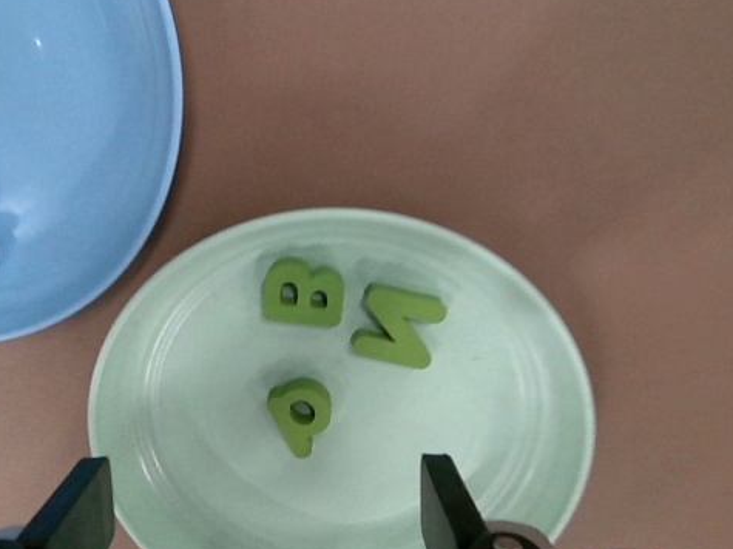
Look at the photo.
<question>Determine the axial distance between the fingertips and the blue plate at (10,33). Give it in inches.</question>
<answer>2.6 inches</answer>
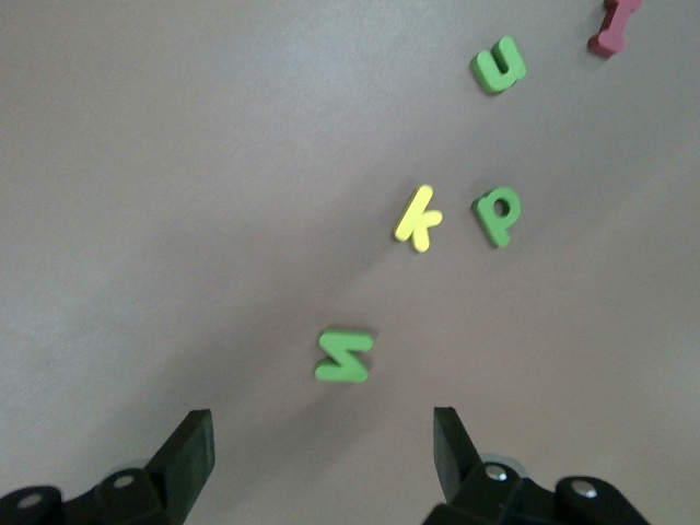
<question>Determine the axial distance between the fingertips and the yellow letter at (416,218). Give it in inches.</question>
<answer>3.4 inches</answer>
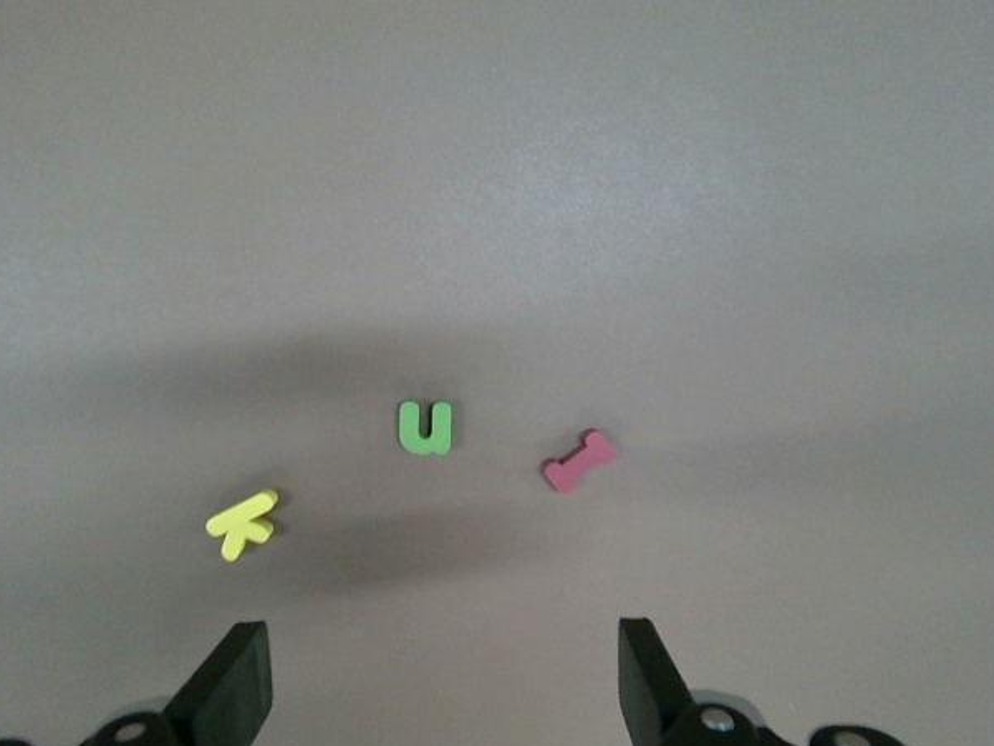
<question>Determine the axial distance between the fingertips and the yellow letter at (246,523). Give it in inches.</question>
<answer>5.0 inches</answer>
